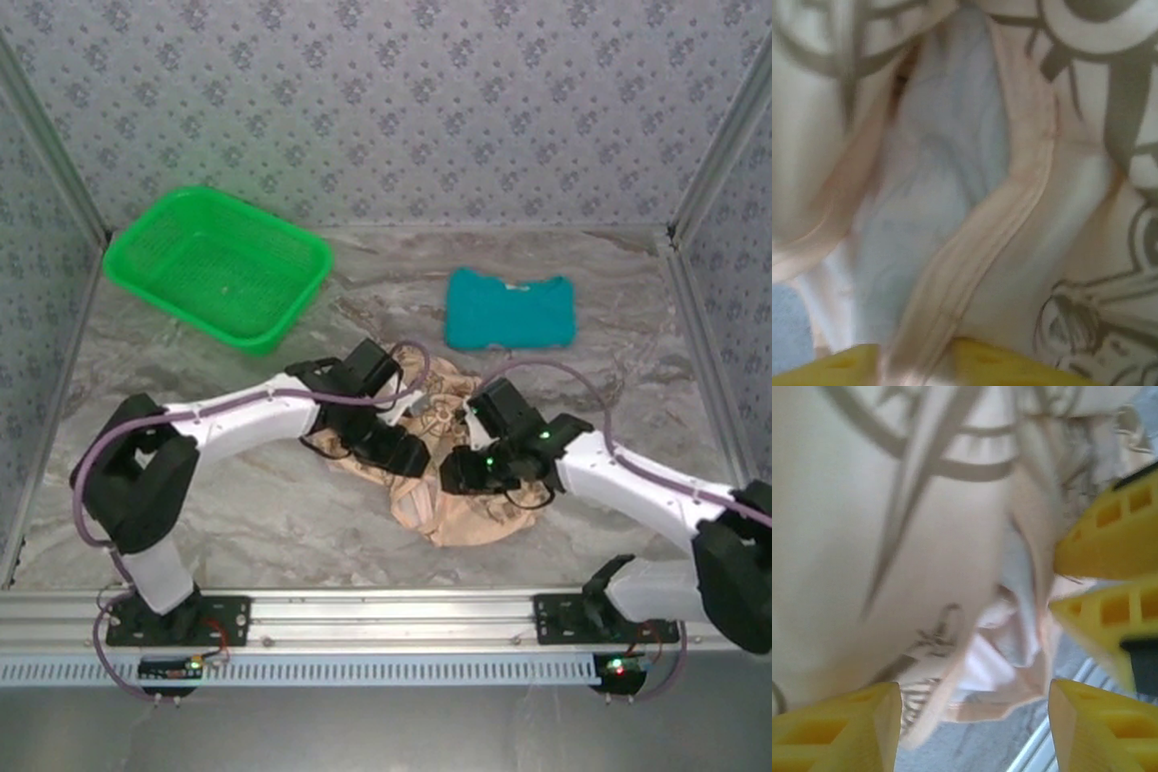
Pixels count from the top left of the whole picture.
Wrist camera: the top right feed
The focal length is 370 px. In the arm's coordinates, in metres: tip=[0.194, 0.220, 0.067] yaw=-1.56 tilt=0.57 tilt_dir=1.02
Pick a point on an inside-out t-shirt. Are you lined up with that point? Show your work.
Inside-out t-shirt: pixel (1141, 133)
Going straight down, the gripper lands at: (919, 357)
Gap right in the image ~ 0.045 m
Gap up in the image ~ 0.054 m
Image right, in the arm's axes = (cos(yaw), sin(yaw)) = (cos(-1.56), sin(-1.56)) = (0.011, -1.000)
Image up, in the arm's axes = (-sin(yaw), cos(yaw)) = (1.000, 0.011)
Move = gap right * image right + gap up * image up = 0.045 * (0.011, -1.000) + 0.054 * (1.000, 0.011) = (0.054, -0.044) m
Goal = tip + move = (0.194, 0.220) + (0.054, -0.044) = (0.248, 0.176) m
Distance to move = sqrt(0.054**2 + (-0.044)**2) = 0.070 m
Lined up (within 0.02 m)? 0.070 >= 0.02, so no
